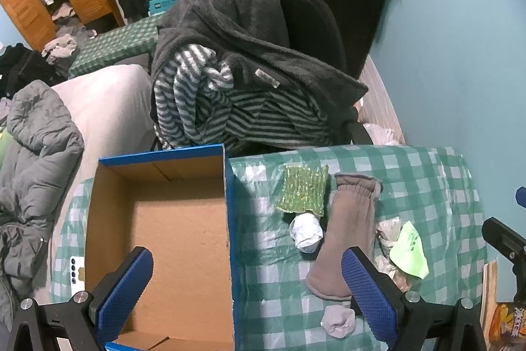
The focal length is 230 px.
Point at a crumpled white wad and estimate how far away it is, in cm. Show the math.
Position in the image: (306, 233)
Edge pixels: (292, 239), (321, 227)
Apparent size = sqrt((321 - 292)^2 + (239 - 227)^2) = 31 px
Real size: about 4.7 cm
Depth = focal length * real size / apparent size = 230 * 4.7 / 31 = 34.9 cm
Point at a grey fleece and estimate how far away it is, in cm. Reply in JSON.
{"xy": [247, 28], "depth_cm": 42.3}
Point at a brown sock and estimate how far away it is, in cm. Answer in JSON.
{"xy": [349, 233], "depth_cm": 32.2}
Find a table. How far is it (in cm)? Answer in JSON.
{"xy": [284, 332], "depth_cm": 31.0}
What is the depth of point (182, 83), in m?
0.430
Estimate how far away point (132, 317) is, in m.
0.328
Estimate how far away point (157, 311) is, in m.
0.334
